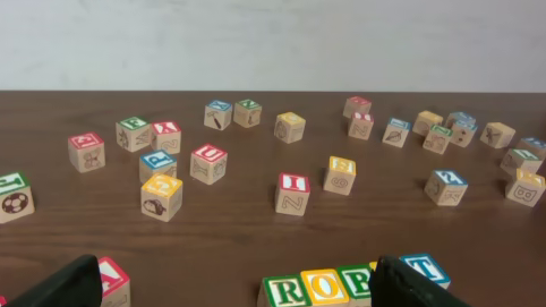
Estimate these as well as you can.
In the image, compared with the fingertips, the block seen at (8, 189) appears higher.
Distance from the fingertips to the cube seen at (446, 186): 15.7 inches.
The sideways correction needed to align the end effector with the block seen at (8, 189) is 7.7 inches to the left.
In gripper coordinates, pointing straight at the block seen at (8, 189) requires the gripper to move down.
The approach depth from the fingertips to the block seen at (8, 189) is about 7.8 inches.
